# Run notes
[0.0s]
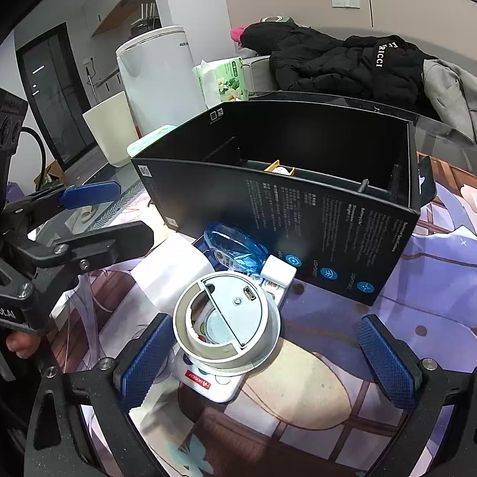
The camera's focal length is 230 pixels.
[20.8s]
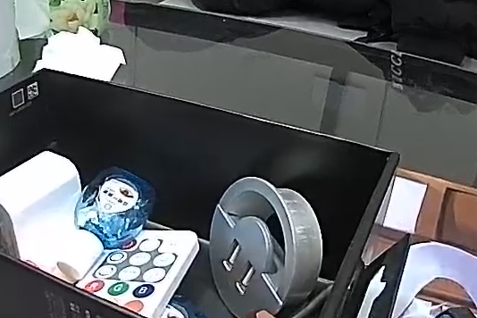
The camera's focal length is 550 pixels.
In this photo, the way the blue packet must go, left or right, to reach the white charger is left.
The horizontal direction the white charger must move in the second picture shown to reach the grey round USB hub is right.
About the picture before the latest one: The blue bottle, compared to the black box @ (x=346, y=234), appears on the left side in the image.
